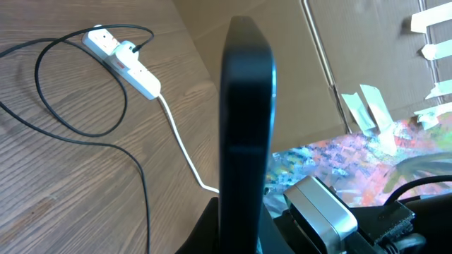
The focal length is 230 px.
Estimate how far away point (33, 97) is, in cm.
37.1
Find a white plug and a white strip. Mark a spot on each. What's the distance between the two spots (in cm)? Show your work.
White plug: pixel (114, 52), depth: about 49.5 cm
White strip: pixel (435, 15), depth: about 72.9 cm
Offset in the image plane: about 93.3 cm
Depth offset = 72.9 - 49.5 = 23.4 cm
Distance = sqrt(offset in the image plane^2 + depth offset^2) = sqrt(93.3^2 + 23.4^2) = 96.2 cm
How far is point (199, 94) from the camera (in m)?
0.855
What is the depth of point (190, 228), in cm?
59.9
